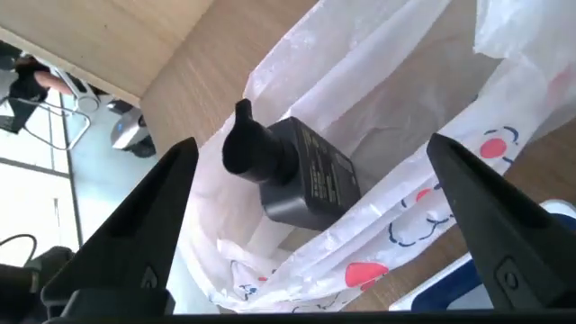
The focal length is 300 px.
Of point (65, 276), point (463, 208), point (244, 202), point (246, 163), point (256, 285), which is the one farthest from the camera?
point (244, 202)

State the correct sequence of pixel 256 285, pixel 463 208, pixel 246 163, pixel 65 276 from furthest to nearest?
pixel 256 285, pixel 246 163, pixel 463 208, pixel 65 276

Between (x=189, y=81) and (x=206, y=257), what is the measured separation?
0.326 metres

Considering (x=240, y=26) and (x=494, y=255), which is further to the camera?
(x=240, y=26)

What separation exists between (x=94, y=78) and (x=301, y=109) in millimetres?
430

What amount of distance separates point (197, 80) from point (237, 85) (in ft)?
0.314

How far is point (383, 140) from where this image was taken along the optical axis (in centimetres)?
24.3

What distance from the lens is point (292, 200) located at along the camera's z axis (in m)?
0.176

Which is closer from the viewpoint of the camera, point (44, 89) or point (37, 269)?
point (37, 269)

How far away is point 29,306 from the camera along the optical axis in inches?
16.43

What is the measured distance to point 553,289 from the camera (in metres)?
0.062

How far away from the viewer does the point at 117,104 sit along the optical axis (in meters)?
1.808

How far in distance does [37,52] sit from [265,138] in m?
0.474

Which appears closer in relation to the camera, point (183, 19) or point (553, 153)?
point (553, 153)

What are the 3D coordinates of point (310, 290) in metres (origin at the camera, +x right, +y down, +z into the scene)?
(0.015, 0.083, 0.186)

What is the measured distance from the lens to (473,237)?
90 mm

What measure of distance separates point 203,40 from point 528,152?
0.458 metres

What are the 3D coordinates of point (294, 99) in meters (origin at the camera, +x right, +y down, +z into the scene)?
(0.007, -0.056, 0.272)

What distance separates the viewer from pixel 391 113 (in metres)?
0.246

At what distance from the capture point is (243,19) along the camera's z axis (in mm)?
438

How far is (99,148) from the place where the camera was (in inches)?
90.95

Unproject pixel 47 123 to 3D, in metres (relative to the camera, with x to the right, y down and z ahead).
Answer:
(-2.134, -0.319, 2.581)

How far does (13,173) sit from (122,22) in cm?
239.3
